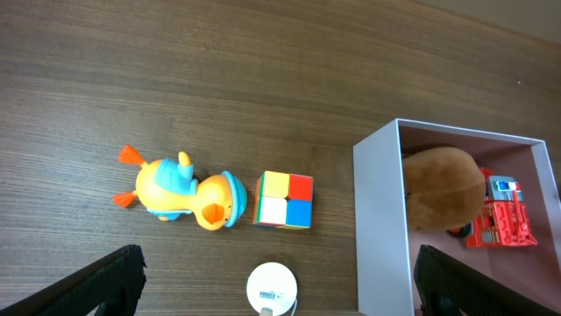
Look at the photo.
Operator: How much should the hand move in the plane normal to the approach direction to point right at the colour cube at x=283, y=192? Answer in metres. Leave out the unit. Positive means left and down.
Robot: [-0.003, 0.077]
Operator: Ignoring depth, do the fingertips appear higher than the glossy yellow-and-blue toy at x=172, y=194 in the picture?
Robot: no
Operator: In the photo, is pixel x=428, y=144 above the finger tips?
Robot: yes
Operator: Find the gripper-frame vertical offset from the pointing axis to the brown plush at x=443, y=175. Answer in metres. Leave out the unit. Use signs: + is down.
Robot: 0.069
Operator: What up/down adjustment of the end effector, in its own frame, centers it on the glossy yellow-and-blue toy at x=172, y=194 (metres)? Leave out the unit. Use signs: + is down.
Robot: 0.067
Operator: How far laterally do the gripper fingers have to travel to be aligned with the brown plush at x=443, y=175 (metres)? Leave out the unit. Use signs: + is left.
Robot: -0.164
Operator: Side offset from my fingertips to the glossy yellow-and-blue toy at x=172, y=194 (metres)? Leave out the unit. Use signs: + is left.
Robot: 0.096
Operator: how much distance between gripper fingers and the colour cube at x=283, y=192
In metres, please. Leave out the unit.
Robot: 0.178
